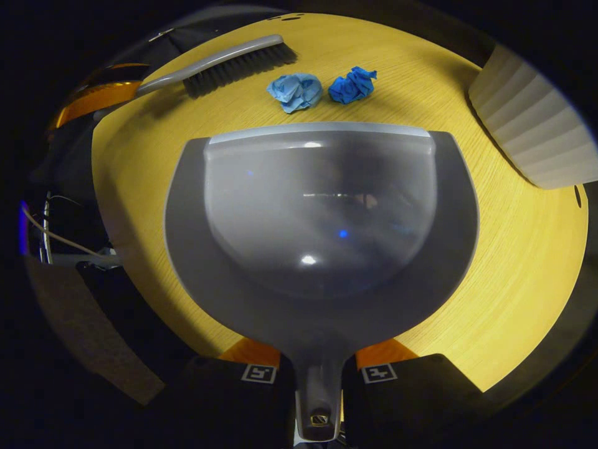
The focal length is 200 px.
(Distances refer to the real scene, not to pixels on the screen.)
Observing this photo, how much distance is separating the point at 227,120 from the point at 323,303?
17.4cm

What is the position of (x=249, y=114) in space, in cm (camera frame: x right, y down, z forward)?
(-4.2, -10.2, 13.7)

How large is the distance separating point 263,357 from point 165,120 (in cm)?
25.7

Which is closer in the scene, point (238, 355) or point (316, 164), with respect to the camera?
point (238, 355)

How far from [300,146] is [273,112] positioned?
0.047 m

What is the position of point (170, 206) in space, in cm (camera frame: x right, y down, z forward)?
(-8.2, -1.4, 10.8)

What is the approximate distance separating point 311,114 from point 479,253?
6.78 inches

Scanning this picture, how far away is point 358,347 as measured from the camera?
78mm

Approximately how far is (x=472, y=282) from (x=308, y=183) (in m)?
0.145

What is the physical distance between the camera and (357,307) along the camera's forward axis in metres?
0.105

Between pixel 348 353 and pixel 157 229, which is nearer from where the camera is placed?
pixel 348 353

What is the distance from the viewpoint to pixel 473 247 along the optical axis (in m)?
0.079

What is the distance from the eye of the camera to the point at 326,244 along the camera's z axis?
0.120 m

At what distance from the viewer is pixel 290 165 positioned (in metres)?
0.125

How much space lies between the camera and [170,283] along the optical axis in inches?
5.35

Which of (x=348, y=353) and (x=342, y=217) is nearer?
(x=348, y=353)

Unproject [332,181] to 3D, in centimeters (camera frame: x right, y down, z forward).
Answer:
(2.1, -3.1, 12.2)

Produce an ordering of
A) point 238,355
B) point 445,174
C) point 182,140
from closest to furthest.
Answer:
point 238,355 → point 445,174 → point 182,140

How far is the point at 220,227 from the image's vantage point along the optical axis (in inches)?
5.12

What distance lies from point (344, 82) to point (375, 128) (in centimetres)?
4.9

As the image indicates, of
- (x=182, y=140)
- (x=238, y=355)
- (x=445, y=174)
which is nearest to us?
(x=238, y=355)

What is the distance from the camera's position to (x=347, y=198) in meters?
0.120

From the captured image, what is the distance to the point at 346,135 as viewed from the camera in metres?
0.116
